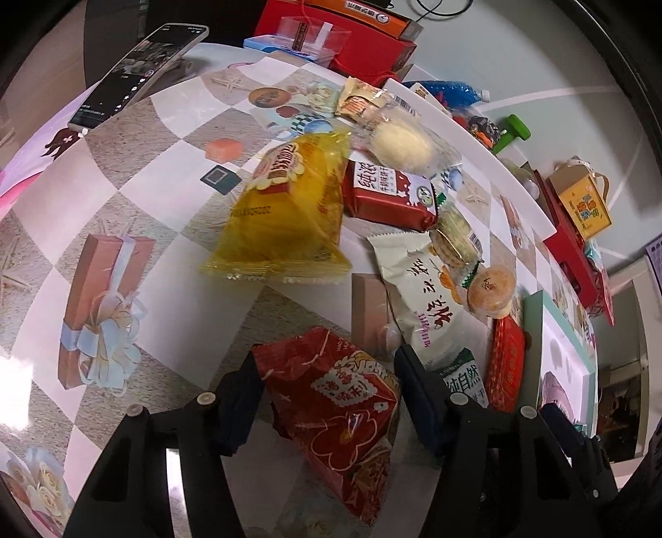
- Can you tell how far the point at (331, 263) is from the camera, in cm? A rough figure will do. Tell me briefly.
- Approximately 11 centimetres.
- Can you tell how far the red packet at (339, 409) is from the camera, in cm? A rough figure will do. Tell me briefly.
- Approximately 9 centimetres.
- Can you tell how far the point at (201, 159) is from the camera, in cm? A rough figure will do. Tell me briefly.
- Approximately 15 centimetres.
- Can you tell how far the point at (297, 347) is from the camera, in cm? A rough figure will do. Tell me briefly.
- Approximately 9 centimetres.
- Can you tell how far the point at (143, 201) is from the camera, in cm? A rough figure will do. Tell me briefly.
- Approximately 12 centimetres.
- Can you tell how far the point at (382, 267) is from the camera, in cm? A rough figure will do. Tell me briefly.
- Approximately 16 centimetres.
